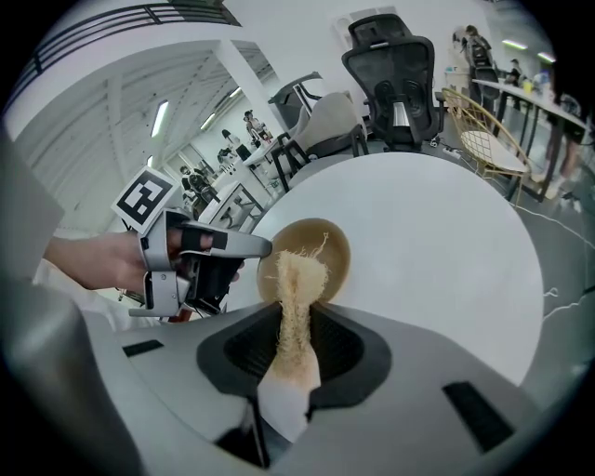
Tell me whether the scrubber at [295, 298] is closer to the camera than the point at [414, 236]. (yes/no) Yes.
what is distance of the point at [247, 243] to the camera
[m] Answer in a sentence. In this image, the depth of the point at [247, 243] is roughly 0.158 metres.
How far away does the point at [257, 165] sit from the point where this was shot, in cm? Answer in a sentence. Looking through the camera, the point at [257, 165] is about 206.7 centimetres away.
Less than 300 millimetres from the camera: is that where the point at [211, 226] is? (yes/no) Yes.
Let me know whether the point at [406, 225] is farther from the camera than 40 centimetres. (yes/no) No.
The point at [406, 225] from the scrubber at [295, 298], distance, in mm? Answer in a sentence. Taking depth into account, the point at [406, 225] and the scrubber at [295, 298] are 176 millimetres apart.
